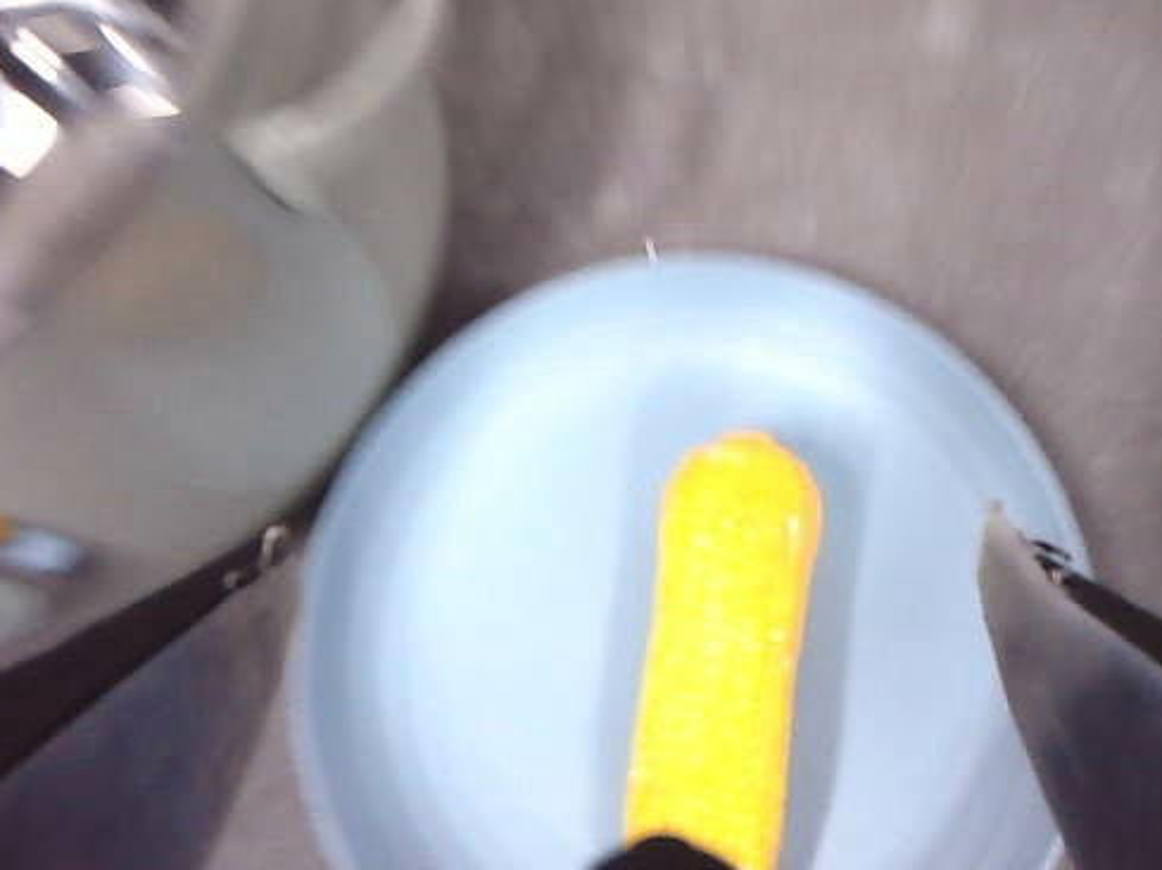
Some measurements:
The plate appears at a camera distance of 300 millimeters.
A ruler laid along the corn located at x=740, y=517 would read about 94 millimeters.
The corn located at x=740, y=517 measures 35 millimeters across.
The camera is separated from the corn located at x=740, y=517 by 254 millimeters.
